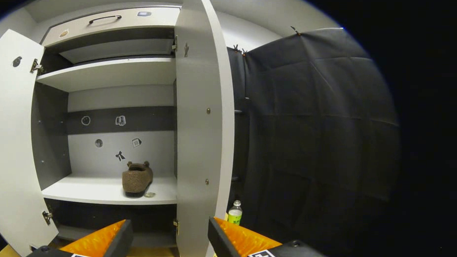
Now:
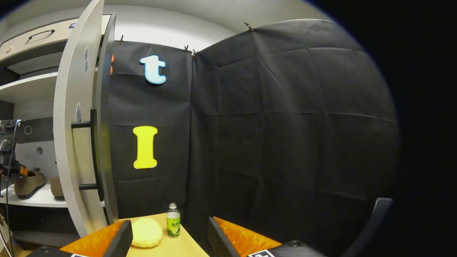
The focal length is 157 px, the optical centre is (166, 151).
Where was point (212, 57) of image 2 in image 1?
[264, 58]
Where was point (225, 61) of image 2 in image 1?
[279, 63]
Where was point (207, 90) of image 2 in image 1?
[262, 90]
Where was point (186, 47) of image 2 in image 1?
[236, 46]
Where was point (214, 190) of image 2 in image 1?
[267, 190]
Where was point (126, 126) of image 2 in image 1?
hidden
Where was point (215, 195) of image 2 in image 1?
[267, 195]
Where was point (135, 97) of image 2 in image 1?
hidden
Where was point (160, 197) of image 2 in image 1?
hidden
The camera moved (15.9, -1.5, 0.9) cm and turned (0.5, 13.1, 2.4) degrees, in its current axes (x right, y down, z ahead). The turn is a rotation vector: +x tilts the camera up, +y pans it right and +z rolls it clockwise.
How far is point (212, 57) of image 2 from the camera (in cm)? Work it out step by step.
Same point in image 1: (264, 58)
Lens distortion: too large to triangulate
Depth ≈ 93.8 cm
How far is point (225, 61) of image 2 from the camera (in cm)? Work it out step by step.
Same point in image 1: (279, 63)
Lens distortion: too large to triangulate
Depth ≈ 83.2 cm
